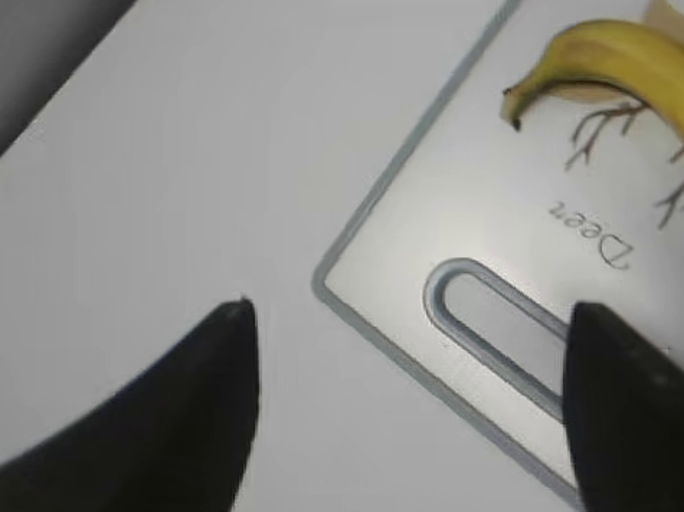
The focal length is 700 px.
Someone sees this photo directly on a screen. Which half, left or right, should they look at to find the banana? Right
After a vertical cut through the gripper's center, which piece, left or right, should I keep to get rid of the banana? Left
